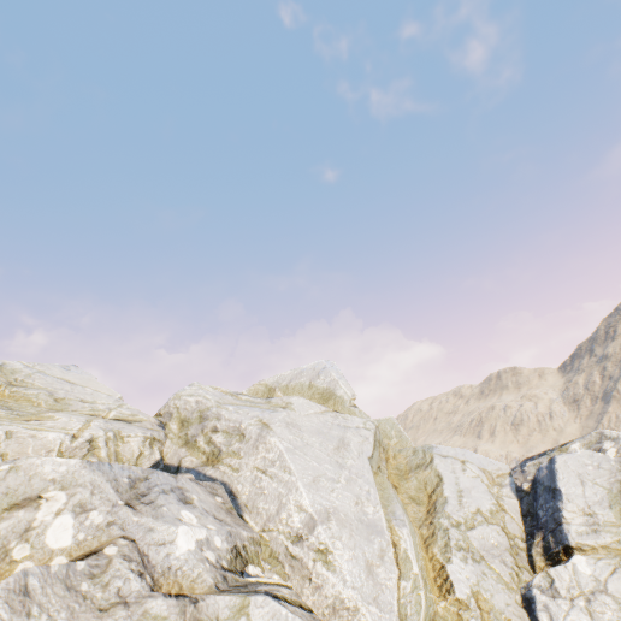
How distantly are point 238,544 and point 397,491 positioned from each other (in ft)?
19.2

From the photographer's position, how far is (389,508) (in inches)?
405

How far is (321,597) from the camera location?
24.2ft

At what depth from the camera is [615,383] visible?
6959 cm

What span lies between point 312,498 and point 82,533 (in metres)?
4.67

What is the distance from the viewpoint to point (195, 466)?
10853mm

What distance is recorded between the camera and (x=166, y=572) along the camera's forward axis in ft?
23.1

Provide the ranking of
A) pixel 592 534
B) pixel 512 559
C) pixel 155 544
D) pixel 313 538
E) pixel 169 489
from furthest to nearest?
pixel 512 559 > pixel 592 534 > pixel 169 489 > pixel 313 538 > pixel 155 544

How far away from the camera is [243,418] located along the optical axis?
11489mm

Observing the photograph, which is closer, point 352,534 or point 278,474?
point 352,534

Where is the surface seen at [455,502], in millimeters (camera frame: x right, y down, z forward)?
(4325, 5754, 11260)

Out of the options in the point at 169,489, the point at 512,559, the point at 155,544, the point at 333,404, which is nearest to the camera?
the point at 155,544

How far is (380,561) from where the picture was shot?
8181 mm

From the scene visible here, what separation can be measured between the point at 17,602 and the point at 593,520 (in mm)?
12353

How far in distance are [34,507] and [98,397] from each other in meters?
6.54

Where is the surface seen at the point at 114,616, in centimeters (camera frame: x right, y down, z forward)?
(-316, 499, 625)

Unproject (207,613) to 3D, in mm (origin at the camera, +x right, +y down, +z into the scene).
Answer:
(-1747, 5182, 6527)

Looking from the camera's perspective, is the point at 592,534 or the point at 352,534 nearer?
the point at 352,534

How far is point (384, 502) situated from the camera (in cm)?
1051

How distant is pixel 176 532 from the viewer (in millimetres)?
7598

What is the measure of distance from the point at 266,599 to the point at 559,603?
6643mm

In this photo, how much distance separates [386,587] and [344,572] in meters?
0.95
